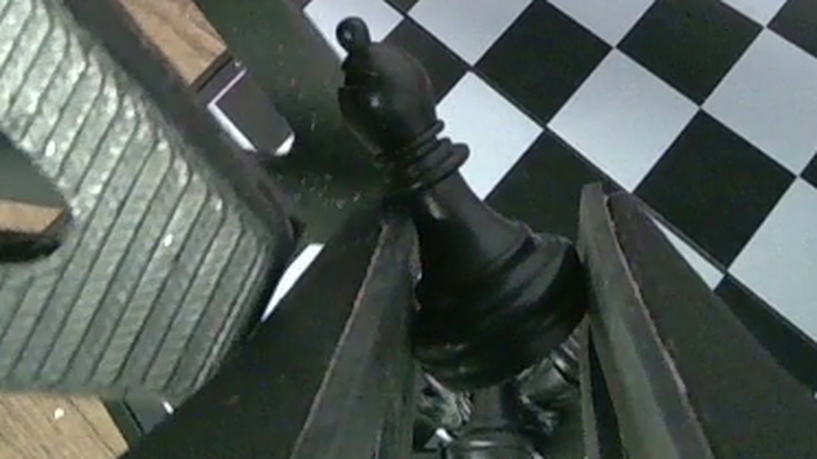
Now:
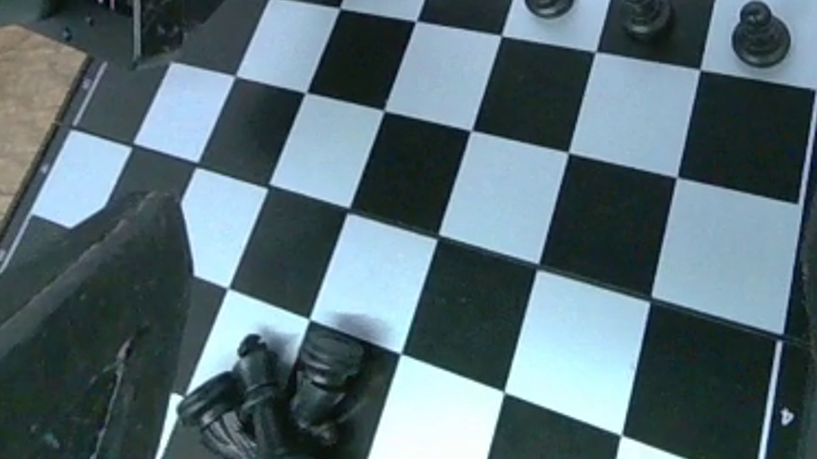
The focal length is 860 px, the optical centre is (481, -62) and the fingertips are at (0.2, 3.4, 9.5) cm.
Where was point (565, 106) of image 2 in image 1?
out of view
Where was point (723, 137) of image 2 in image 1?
out of view
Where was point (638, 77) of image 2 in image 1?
out of view
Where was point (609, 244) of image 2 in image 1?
out of view
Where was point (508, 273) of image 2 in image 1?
[798, 351]
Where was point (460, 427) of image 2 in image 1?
out of view
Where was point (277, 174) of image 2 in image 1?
[558, 120]
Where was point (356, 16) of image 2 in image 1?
out of view
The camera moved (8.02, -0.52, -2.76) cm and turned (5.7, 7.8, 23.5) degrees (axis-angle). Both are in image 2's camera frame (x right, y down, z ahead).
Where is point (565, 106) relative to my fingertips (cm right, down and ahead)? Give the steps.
Match in image 1: out of view, so can't triangulate
Depth ~ 25.5 cm
Right of the camera = (x - centre x) * depth / focal length = (565 - 481) * 25.5 / 860 = 2.5 cm
Down from the camera = (y - centre y) * depth / focal length = (106 - (-62)) * 25.5 / 860 = 5.0 cm
From the fingertips = (right, down, depth) - fingertips = (2.5, 5.0, 25.5) - (0.2, 3.4, 9.5) = (2.3, 1.6, 16.0) cm
Between the fingers? no
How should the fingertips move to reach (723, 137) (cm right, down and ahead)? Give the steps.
Match in image 1: out of view, so can't triangulate
Depth ~ 23.4 cm
Right of the camera = (x - centre x) * depth / focal length = (723 - 481) * 23.4 / 860 = 6.6 cm
Down from the camera = (y - centre y) * depth / focal length = (137 - (-62)) * 23.4 / 860 = 5.4 cm
From the fingertips = (right, down, depth) - fingertips = (6.6, 5.4, 23.4) - (0.2, 3.4, 9.5) = (6.4, 2.0, 13.9) cm
Between the fingers? no
